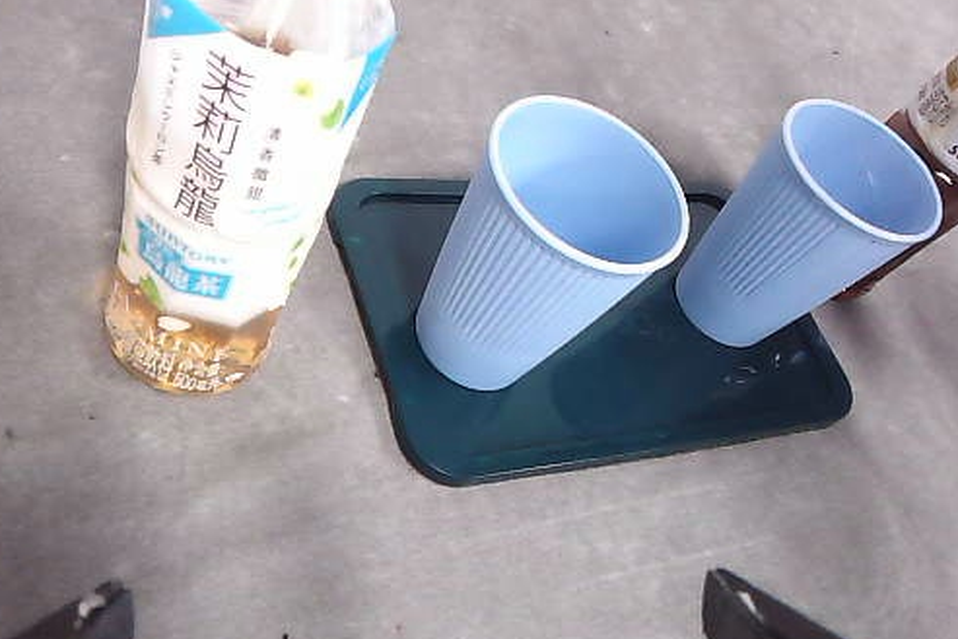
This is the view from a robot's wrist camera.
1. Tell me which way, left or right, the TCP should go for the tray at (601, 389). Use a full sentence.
The tray at (601, 389) lies to the gripper's right.
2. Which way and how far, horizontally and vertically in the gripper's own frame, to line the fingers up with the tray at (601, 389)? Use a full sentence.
The in-plane displacement from the gripper axis to the tray at (601, 389) amounts to 0.086 m right and 0.077 m down.
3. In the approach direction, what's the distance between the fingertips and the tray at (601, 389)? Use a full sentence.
The forward offset of the tray at (601, 389) from the gripper's fingertips along the tool axis is 0.292 m.
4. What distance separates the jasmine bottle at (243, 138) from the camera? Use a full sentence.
The depth at the jasmine bottle at (243, 138) is 0.231 m.
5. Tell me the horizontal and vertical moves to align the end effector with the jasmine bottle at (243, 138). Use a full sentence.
Aiming the tool tip at the jasmine bottle at (243, 138) without moving forward requires 0.047 m left and 0.052 m up.
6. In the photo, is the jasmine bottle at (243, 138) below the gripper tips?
No.
